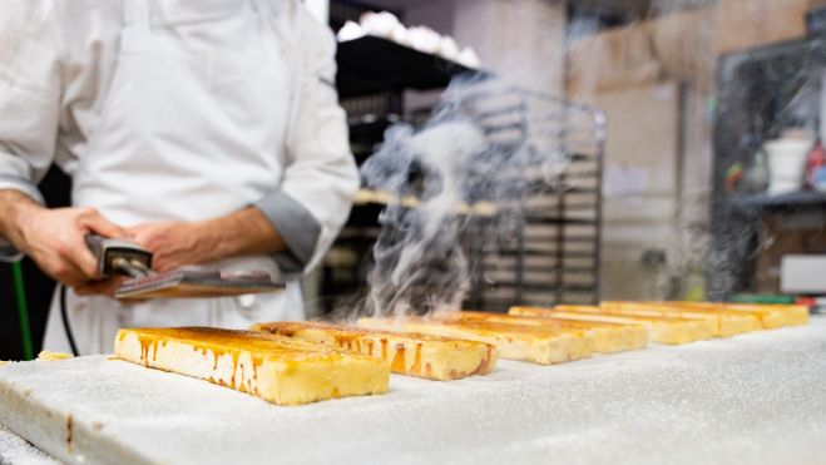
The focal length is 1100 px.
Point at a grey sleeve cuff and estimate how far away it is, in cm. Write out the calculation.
Pixel: (291, 229)
Edges: (276, 192), (305, 266)
Apparent span = √((305 - 276)² + (266 - 192)²) = 79 px
Physical span ≈ 13.6 cm
Distance from the camera = focal length · physical span / apparent span = 1100 · 13.6 / 79 = 189.4 cm
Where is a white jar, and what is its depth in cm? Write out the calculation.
Pixel: (787, 164)
Edges: (781, 193), (792, 138)
Apparent span = √((792 - 781)² + (193 - 138)²) = 56 px
Physical span ≈ 15.1 cm
Distance from the camera = focal length · physical span / apparent span = 1100 · 15.1 / 56 = 296.6 cm
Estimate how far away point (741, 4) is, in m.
3.27
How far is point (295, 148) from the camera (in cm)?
201.0
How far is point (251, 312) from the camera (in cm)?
186.6
